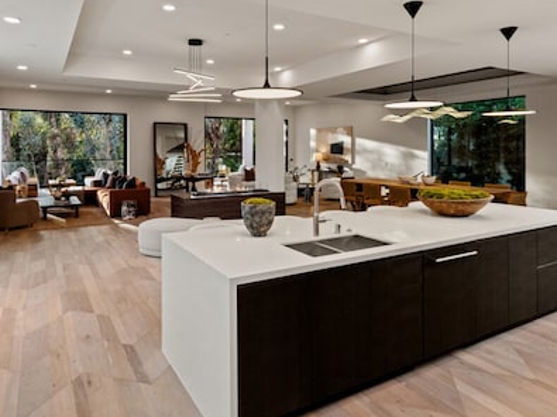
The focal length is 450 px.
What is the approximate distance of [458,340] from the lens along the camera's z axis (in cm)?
292

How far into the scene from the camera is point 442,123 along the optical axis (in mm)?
10367

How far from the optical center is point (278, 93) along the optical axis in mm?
3311

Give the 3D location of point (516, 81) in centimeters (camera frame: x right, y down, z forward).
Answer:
(436, -236, 854)

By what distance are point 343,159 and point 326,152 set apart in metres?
0.67

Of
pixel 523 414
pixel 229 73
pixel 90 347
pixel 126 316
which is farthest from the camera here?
pixel 229 73

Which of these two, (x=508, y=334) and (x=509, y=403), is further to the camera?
(x=508, y=334)

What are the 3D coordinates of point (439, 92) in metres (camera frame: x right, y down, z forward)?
(3.47, -2.54, 9.98)

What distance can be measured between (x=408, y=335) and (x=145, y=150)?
1006 cm

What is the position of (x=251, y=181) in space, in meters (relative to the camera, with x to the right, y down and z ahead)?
(-0.76, -0.76, 12.28)

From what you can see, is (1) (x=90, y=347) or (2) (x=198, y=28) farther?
(2) (x=198, y=28)

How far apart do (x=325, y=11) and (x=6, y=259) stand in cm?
472

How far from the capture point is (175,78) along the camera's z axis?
7509 mm

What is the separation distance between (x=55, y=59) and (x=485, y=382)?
588cm

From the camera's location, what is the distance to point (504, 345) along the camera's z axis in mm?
3174

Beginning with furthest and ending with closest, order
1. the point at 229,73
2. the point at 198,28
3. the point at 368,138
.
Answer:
the point at 368,138 > the point at 229,73 > the point at 198,28

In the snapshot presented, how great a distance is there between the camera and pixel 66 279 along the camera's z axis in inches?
182

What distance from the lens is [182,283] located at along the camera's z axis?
8.09 ft

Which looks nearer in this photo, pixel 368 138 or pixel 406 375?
pixel 406 375

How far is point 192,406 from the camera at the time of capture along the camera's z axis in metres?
2.33

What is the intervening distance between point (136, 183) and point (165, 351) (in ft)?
22.4

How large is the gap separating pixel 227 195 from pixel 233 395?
5910mm

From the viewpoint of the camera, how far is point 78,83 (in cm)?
776
